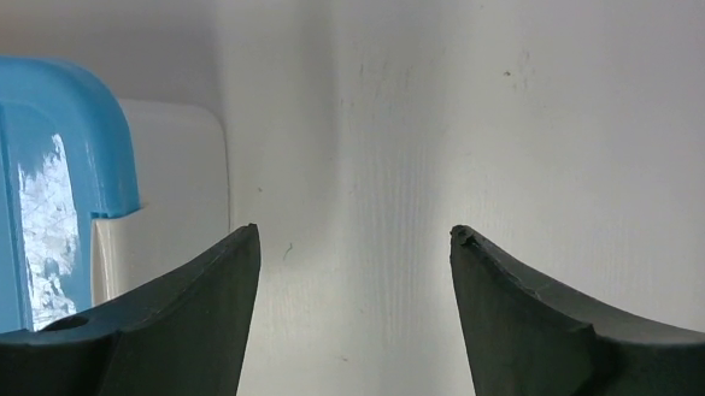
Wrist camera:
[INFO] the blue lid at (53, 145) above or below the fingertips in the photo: above
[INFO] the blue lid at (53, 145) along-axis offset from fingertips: 8cm
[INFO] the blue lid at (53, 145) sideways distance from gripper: left: 15cm
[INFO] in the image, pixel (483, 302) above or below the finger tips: below
